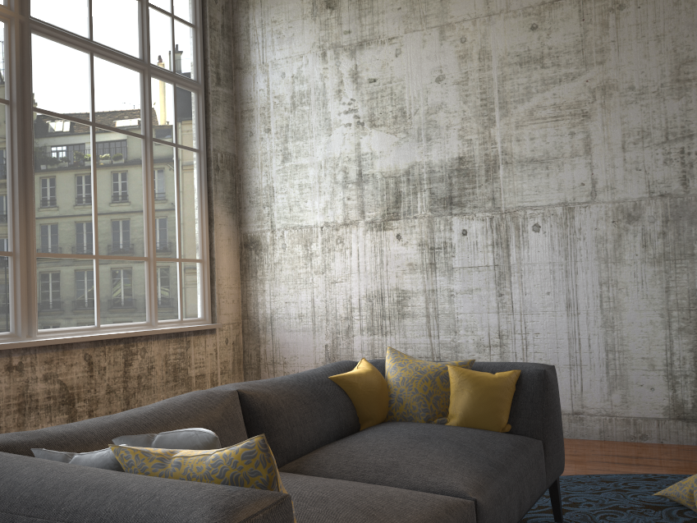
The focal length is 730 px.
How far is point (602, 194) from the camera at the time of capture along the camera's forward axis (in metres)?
5.77

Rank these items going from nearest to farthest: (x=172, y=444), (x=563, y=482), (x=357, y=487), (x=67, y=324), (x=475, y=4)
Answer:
1. (x=172, y=444)
2. (x=357, y=487)
3. (x=563, y=482)
4. (x=67, y=324)
5. (x=475, y=4)

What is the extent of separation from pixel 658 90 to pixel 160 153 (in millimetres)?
4079

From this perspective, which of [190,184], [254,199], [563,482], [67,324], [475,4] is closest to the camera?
[563,482]

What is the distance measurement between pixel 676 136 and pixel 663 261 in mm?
942

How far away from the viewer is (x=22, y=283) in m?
4.90

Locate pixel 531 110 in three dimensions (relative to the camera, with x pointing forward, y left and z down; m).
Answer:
(6.02, -1.50, -1.24)

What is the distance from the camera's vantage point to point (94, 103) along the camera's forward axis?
18.5 feet

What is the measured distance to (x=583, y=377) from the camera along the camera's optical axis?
228 inches

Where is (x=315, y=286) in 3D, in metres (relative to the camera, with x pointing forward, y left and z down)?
(6.85, 0.31, 0.23)

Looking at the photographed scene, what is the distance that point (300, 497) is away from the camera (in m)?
2.22

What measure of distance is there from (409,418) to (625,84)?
3548 mm

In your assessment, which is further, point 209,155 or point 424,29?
point 209,155

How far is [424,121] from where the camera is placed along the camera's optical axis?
6.42 metres

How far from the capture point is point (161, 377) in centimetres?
608

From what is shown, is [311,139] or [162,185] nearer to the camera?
[162,185]

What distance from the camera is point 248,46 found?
724cm

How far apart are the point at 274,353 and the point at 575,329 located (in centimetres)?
281

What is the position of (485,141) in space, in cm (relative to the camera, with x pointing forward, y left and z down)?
(618, -115, -101)

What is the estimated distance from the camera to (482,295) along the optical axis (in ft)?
20.2

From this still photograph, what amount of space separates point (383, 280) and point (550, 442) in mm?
3193

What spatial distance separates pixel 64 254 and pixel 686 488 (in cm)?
430

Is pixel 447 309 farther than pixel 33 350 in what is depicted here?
Yes
